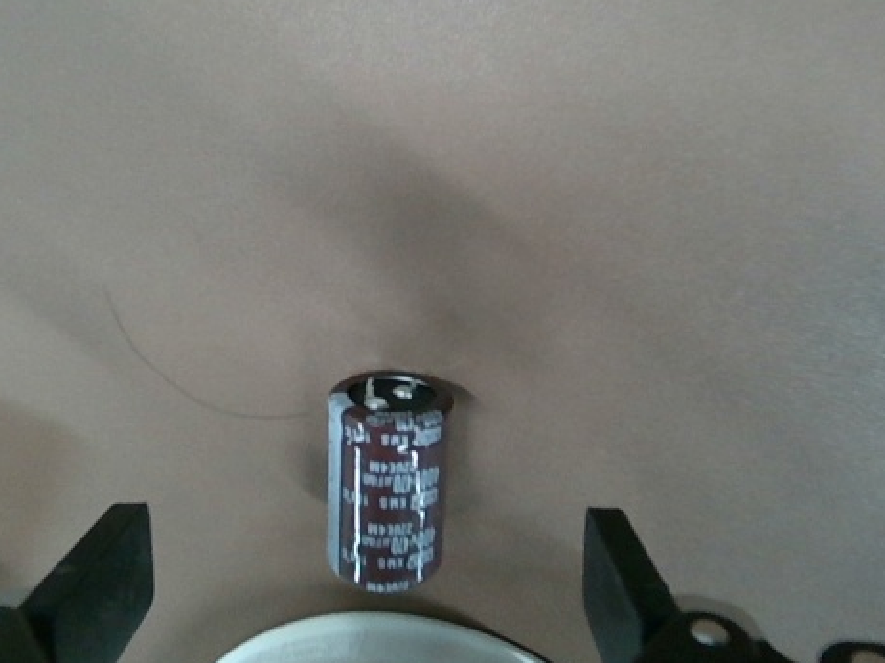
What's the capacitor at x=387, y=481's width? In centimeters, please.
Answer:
2.8 centimeters
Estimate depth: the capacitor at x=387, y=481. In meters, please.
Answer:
About 0.172 meters from the camera.
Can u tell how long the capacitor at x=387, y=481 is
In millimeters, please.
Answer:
About 53 millimeters, I think.
